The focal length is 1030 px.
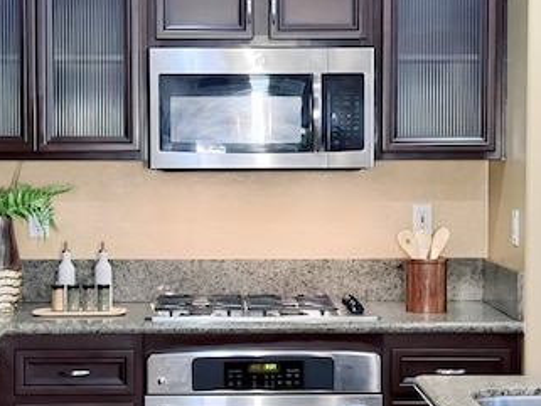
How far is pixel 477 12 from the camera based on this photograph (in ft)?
11.8

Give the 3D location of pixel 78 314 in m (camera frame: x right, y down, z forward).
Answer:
(-0.65, 0.38, 3.50)

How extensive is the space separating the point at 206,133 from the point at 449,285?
1.14 meters

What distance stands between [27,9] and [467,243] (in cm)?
183

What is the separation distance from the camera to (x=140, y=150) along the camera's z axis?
3574 mm

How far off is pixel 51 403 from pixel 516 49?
1.93 metres

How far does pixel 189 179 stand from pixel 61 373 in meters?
0.95

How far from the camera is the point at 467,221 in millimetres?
3955

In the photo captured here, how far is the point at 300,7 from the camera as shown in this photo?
3572 mm

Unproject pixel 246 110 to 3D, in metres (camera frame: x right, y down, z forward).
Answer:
(-0.08, -0.31, 3.51)

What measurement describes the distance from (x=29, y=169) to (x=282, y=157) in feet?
3.31

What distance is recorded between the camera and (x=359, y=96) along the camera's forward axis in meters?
3.53

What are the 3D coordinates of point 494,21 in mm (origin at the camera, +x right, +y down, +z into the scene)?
(771, -627, 3591)

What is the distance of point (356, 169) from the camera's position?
363 centimetres

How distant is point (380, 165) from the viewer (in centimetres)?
394

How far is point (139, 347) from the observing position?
3330 mm

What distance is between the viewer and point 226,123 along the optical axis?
3506mm

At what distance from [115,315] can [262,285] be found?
664mm
